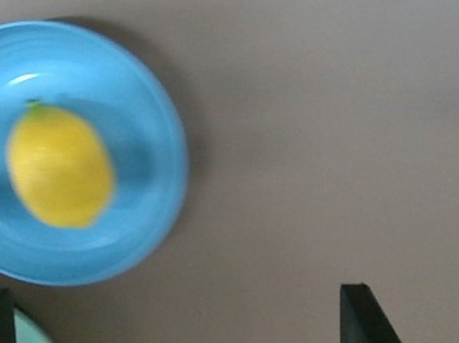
Operator: Do you know how wide the lemon is? A rough figure will do.
Robot: 3 inches
